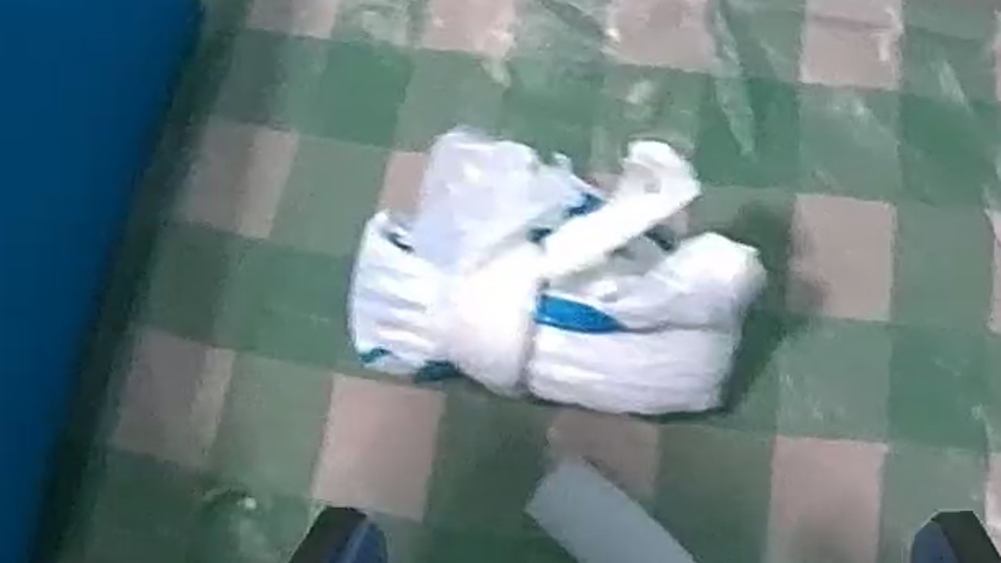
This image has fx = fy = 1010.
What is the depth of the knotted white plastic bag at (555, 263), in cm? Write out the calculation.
True size ≈ 10.2 cm
Endpoints: (365, 230), (754, 298)
Apparent size = sqrt((754 - 365)^2 + (298 - 230)^2) = 395 px
Distance = focal length * true size / apparent size = 1010 * 10.2 / 395 = 26.1 cm
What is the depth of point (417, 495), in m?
0.258
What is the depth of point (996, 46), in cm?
28.7
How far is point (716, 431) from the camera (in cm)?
26.7
